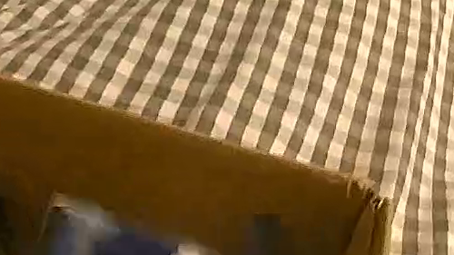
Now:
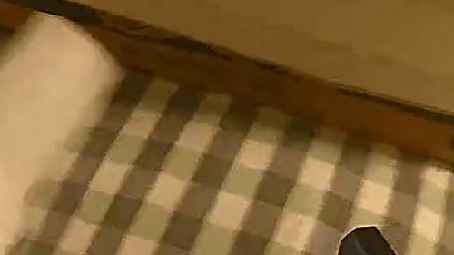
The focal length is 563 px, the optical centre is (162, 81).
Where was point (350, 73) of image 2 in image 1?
out of view
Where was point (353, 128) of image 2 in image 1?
out of view
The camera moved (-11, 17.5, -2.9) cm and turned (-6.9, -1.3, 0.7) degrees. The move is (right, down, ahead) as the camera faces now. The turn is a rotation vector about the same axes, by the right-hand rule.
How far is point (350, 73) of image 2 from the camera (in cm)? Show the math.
Same point in image 1: out of view, so can't triangulate
Estimated depth ≈ 14.7 cm
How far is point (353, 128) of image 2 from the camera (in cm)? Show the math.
Same point in image 1: out of view, so can't triangulate
Estimated depth ≈ 16.0 cm
